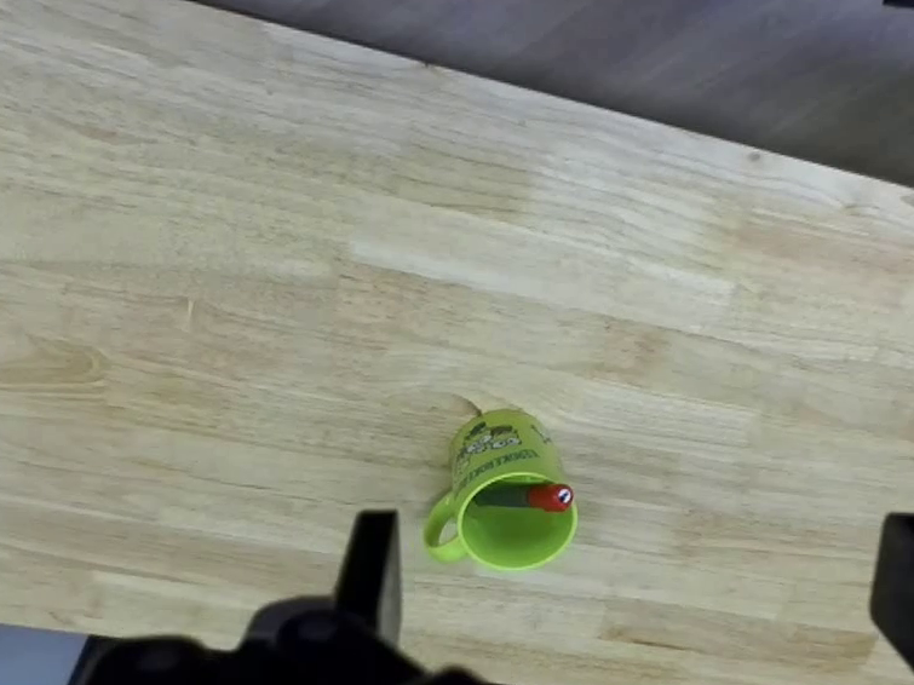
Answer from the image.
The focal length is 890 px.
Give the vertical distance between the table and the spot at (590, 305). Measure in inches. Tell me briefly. Relative to the table, the height of the spot at (590, 305) is 0.0 in.
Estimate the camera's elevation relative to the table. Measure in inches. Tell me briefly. The lens's height over the table is 24.0 in.
